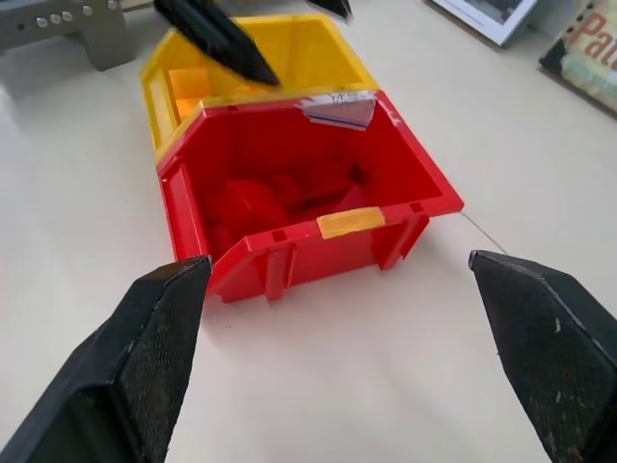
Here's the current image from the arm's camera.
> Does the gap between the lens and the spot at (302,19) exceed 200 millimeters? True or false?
true
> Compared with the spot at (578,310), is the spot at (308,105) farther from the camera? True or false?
true
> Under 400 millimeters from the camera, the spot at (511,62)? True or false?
false
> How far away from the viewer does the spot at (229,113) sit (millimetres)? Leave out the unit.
249
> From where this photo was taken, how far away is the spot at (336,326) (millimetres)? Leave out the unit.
261
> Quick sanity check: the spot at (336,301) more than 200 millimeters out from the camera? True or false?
true
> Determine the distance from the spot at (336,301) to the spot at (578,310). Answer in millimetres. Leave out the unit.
211
